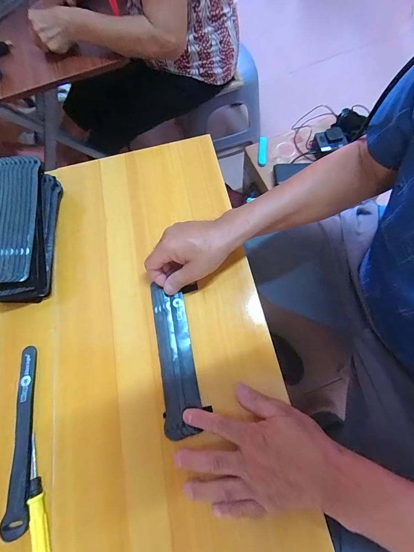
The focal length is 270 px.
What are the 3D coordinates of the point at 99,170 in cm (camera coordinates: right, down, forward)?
(-20.2, -20.2, 49.3)

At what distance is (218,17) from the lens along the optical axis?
22.68 inches

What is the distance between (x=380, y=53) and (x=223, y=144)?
1.189 metres

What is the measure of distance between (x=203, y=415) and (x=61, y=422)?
0.186 meters

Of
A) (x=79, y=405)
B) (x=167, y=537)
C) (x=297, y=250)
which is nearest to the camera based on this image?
(x=167, y=537)

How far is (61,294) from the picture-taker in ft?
1.474

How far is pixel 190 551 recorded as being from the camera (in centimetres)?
33.1

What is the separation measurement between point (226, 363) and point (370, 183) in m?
0.308

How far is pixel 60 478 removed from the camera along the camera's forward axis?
35.9 centimetres

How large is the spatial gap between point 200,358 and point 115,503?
18.4 centimetres

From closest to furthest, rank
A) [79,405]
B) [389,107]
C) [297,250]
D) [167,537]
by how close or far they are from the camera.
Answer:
1. [389,107]
2. [167,537]
3. [79,405]
4. [297,250]

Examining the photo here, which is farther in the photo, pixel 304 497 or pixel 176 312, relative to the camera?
pixel 176 312

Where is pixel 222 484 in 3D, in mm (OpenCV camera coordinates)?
(17, 218, 324)

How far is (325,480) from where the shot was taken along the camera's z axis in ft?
0.976

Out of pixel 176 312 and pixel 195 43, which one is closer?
pixel 176 312

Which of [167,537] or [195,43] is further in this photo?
[195,43]

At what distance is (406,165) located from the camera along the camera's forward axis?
0.279 m

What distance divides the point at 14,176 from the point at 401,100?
517mm

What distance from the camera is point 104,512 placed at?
0.351 metres

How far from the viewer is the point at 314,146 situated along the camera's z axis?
77.3 centimetres

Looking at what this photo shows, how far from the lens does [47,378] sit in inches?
15.38

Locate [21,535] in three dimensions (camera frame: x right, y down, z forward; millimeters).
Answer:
(-205, 282, 340)

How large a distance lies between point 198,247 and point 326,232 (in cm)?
32.3
